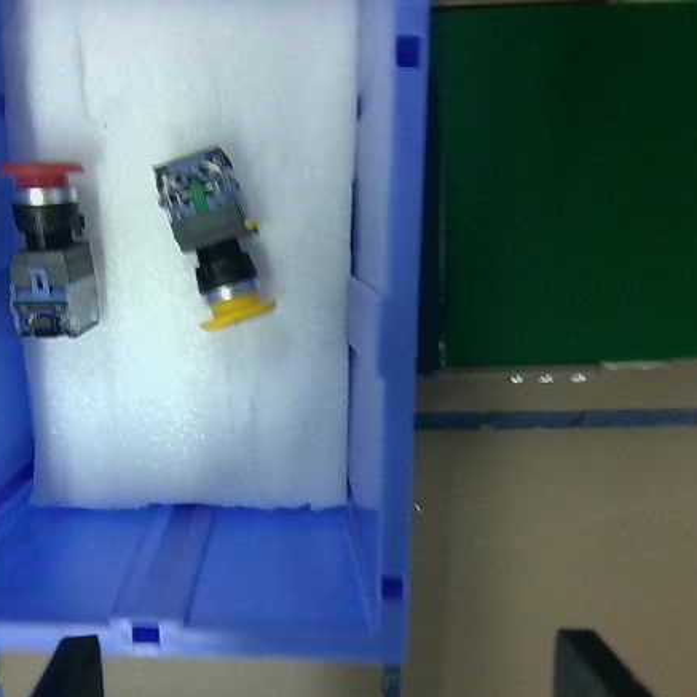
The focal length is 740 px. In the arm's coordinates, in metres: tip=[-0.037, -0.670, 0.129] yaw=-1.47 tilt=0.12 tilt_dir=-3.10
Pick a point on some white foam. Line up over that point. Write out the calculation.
White foam: at (158, 410)
Where the gripper would land: (295, 413)
Offset right in the picture ~ -0.064 m
Offset up in the picture ~ 0.003 m
Picture right, in the arm's axes = (cos(yaw), sin(yaw)) = (cos(-1.47), sin(-1.47)) = (0.101, -0.995)
Picture up, in the arm's axes = (-sin(yaw), cos(yaw)) = (0.995, 0.101)
Move = offset right * picture right + offset up * picture up = -0.064 * (0.101, -0.995) + 0.003 * (0.995, 0.101) = (-0.003, 0.064) m
Target = tip + move = (-0.037, -0.670) + (-0.003, 0.064) = (-0.040, -0.606) m
Length of the move = sqrt((-0.003)**2 + 0.064**2) = 0.064 m
Lined up already (within 0.02 m)? 0.064 >= 0.02, so no
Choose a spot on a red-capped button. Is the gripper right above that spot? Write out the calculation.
Red-capped button: at (31, 174)
Where the gripper would land: (295, 413)
Offset right in the picture ~ -0.107 m
Offset up in the picture ~ 0.109 m
Picture right, in the arm's axes = (cos(yaw), sin(yaw)) = (cos(-1.47), sin(-1.47)) = (0.101, -0.995)
Picture up, in the arm's axes = (-sin(yaw), cos(yaw)) = (0.995, 0.101)
Move = offset right * picture right + offset up * picture up = -0.107 * (0.101, -0.995) + 0.109 * (0.995, 0.101) = (0.098, 0.117) m
Target = tip + move = (-0.037, -0.670) + (0.098, 0.117) = (0.061, -0.553) m
Length of the move = sqrt(0.098**2 + 0.117**2) = 0.153 m
Lined up (within 0.02 m)? 0.153 >= 0.02, so no
